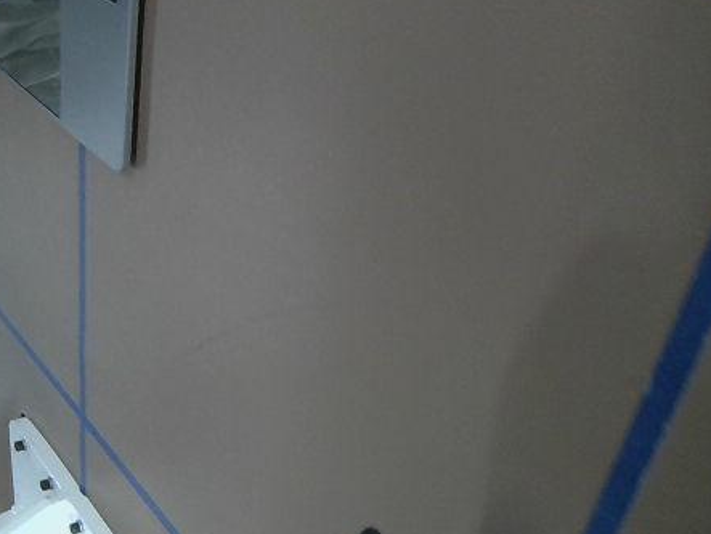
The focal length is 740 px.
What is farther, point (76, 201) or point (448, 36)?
point (76, 201)

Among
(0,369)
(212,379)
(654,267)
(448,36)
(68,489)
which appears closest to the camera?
(654,267)

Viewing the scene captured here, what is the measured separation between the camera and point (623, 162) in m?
0.182

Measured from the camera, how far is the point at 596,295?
193 mm

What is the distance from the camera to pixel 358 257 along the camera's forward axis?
0.865 feet

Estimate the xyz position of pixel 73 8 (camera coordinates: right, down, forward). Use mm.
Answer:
(-141, -129, 371)

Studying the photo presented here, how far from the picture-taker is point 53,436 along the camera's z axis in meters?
0.552

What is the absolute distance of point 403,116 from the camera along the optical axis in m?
0.235

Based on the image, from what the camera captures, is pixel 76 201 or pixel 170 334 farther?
pixel 76 201

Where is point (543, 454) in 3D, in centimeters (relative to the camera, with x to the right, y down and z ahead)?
(5.5, 5.5, 21.6)

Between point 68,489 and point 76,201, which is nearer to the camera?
point 76,201

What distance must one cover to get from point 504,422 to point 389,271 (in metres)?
0.063

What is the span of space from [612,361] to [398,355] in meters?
0.082

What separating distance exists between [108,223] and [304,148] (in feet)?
0.595

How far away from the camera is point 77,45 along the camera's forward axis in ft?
1.236

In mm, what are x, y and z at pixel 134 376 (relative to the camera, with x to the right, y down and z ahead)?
(-131, 64, 428)

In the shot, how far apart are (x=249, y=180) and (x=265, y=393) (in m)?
0.094

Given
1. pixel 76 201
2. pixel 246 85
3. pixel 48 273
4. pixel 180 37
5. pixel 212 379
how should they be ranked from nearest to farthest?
pixel 246 85 → pixel 180 37 → pixel 212 379 → pixel 76 201 → pixel 48 273

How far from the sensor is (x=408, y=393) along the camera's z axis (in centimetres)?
25.7

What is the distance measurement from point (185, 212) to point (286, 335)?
8.4 centimetres

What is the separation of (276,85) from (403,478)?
152 mm

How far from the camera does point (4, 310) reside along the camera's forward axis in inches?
23.03

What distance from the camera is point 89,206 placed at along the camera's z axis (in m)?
0.422
